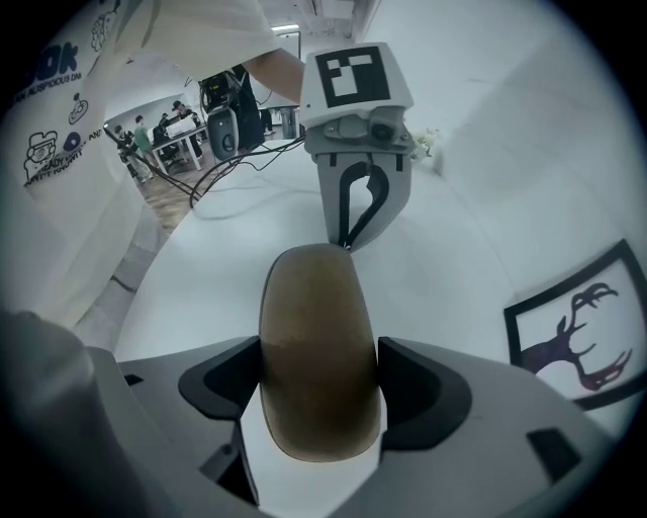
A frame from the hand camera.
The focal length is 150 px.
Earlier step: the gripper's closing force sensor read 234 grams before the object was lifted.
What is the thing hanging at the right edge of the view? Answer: It is a black-framed picture of a deer with antlers.
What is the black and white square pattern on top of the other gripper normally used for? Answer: It is a marker that lets a camera track the gripper's position.
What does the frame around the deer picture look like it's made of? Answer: Black plastic or painted wood
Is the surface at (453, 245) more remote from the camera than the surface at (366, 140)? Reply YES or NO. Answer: YES.
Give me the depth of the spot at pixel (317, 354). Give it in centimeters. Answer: The depth is 8.4 centimetres.
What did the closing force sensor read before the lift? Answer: It read 234 grams.
